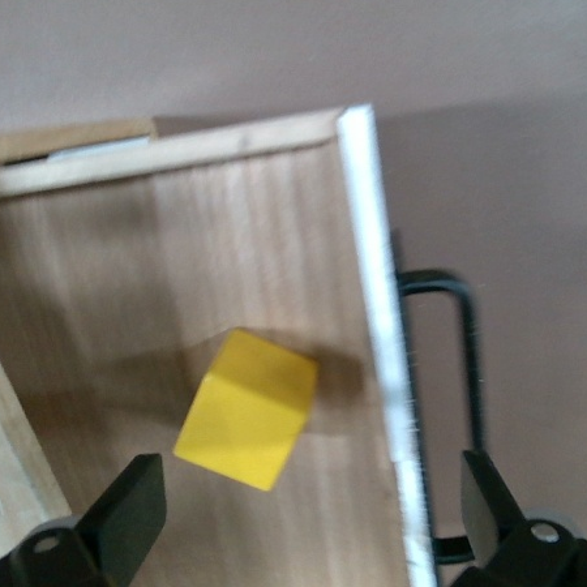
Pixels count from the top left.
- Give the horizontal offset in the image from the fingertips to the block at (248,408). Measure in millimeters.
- 27 millimeters left
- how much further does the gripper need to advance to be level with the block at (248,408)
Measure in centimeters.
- 3.1 centimeters
